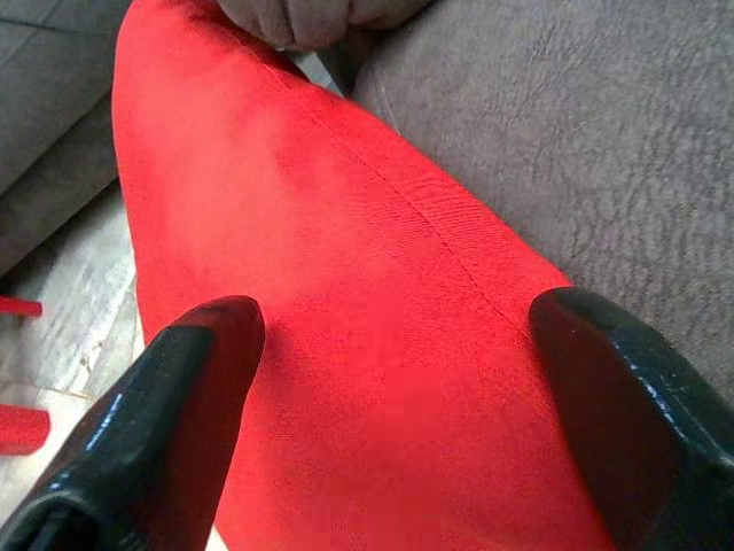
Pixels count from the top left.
| the red cloth at (379,287) distance from viewpoint | 113mm. |
| pixel (252,308) depth (from camera) | 103mm. |
| estimated 3D distance, the red cloth at (379,287) to pixel (252,339) | 32mm. |
| direct distance pixel (252,308)–pixel (367,108) | 113mm. |
| spatial distance pixel (678,406) to pixel (555,211) | 69mm. |
| camera-to-pixel (367,108) distance | 186mm. |
| pixel (555,211) camera depth | 122mm. |
| pixel (295,371) camera depth | 113mm. |
